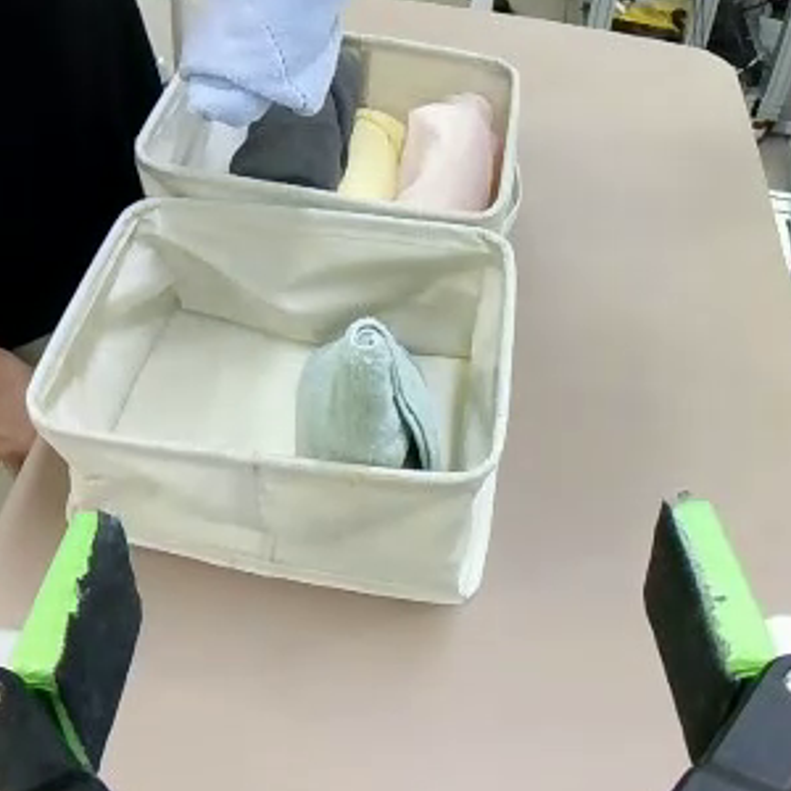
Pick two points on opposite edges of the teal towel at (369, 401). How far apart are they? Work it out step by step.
Physical size ≈ 8.3 cm
Edge pixels: (369, 320), (369, 465)
Size in pixels = 465 − 320 = 145 px
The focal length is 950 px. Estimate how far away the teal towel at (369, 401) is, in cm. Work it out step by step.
Depth = focal length × physical size / size in pixels = 950 × 8.3 / 145 = 54.4 cm
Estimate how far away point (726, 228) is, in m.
0.891
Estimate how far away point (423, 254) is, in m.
0.671
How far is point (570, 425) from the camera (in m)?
0.706
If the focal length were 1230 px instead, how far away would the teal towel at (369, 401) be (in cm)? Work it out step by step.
Depth = focal length × physical size / size in pixels = 1230 × 8.3 / 145 = 70.4 cm
